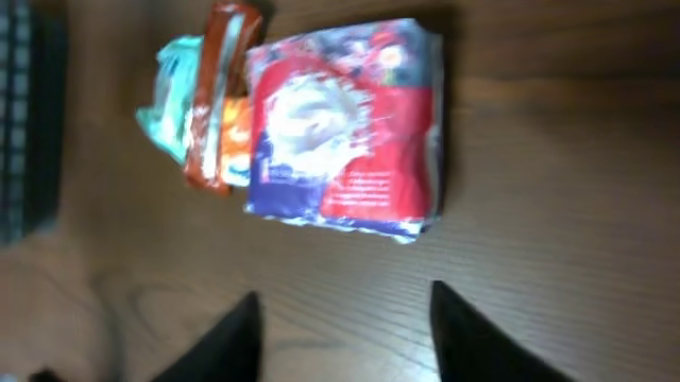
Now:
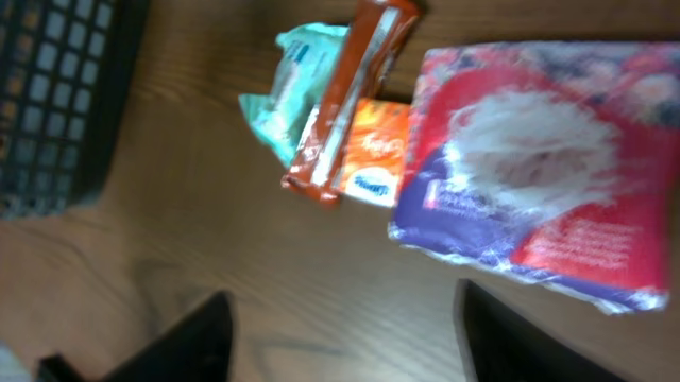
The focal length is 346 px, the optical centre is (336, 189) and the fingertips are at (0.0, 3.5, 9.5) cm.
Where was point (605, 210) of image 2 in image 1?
[368, 161]
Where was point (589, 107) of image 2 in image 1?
[350, 80]
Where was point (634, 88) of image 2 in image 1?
[378, 59]
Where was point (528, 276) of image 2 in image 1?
[339, 225]
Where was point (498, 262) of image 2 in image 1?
[316, 217]
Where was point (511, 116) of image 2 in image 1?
[295, 96]
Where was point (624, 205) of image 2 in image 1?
[379, 154]
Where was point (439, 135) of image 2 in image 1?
[261, 120]
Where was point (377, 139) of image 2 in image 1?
[239, 131]
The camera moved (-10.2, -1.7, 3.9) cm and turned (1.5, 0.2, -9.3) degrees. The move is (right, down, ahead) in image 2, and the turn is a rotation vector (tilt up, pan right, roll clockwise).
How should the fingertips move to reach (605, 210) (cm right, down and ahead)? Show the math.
Same point in image 1: (368, 161)
Lens distortion: small
With the camera's turn undone = (368, 161) rotated by (-1.5, -0.2, 9.3) degrees = (370, 175)
Parallax in x = 370 - 605 = -235 px
Pixels from centre = 370 - 336 = 34 px
Depth = (focal length × move right - pixels from centre × move ahead) / parallax = (346 × (-10.2) - 34 × 3.9) / (-235) = (-3529.2 - 132.6) / (-235) = -3661.8 / (-235) = 15.6 cm
Right of the camera ≈ 12.3 cm
Down from the camera ≈ 1.0 cm
Offset = (right, down, depth) - fingertips = (12.3, 1.0, 15.6) - (0.0, 3.5, 9.5) = (12.3, -2.5, 6.1) cm
Between the fingers? no
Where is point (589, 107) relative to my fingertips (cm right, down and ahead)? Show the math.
Same point in image 1: (350, 80)
Lens distortion: small
With the camera's turn undone = (350, 80) rotated by (-1.5, -0.2, 9.3) degrees = (365, 93)
Parallax in x = 365 - 589 = -224 px
Pixels from centre = 365 - 336 = 29 px
Depth = (focal length × move right - pixels from centre × move ahead) / parallax = (346 × (-10.2) - 29 × 3.9) / (-224) = (-3529.2 - 113.1) / (-224) = -3642.3 / (-224) = 16.3 cm
Right of the camera ≈ 12.1 cm
Down from the camera ≈ -3.9 cm
Offset = (right, down, depth) - fingertips = (12.1, -3.9, 16.3) - (0.0, 3.5, 9.5) = (12.1, -7.4, 6.8) cm
Between the fingers? no
